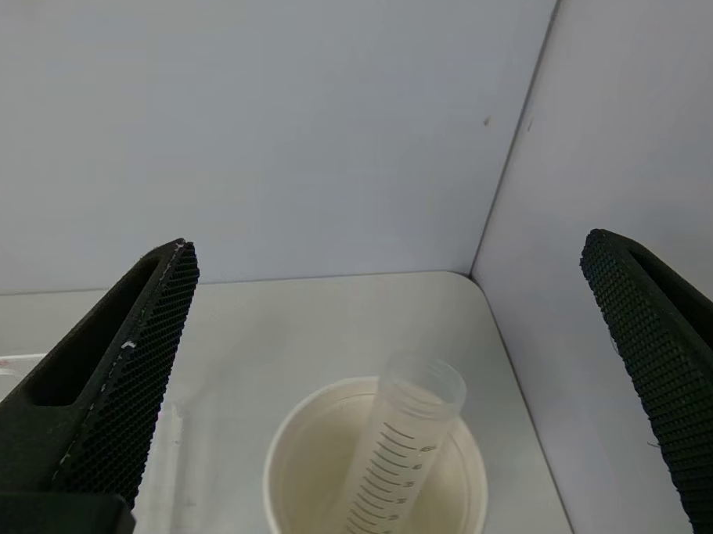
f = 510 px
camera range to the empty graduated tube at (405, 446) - 0.193 meters
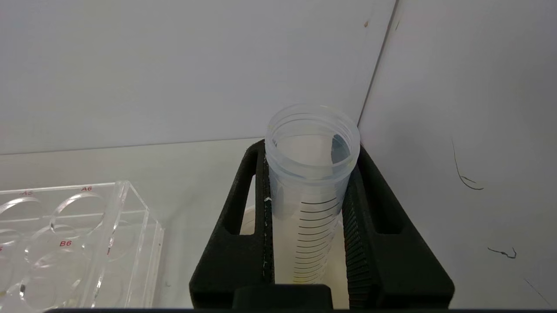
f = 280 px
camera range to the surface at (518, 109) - 0.120 meters
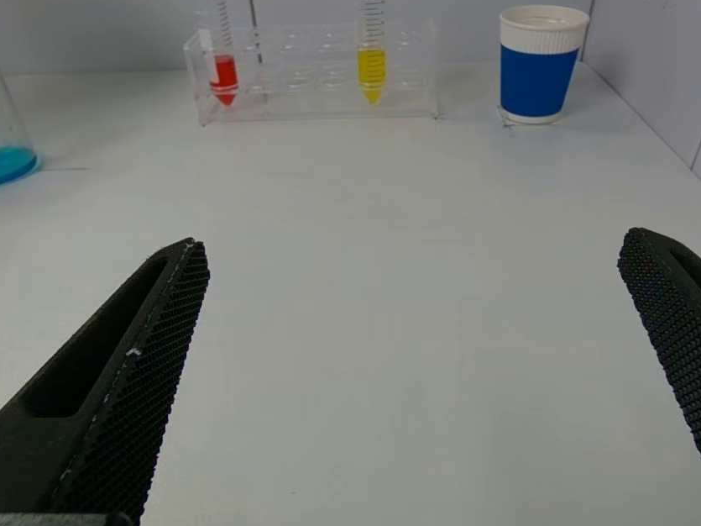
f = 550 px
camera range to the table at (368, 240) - 0.377 meters
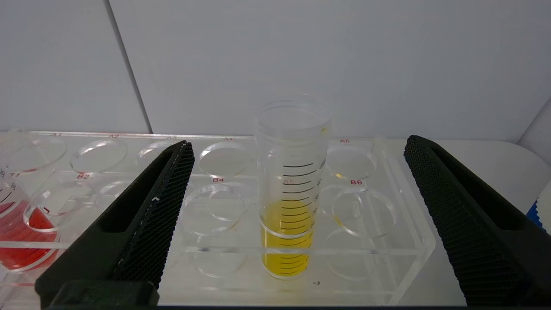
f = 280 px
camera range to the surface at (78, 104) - 0.279 meters
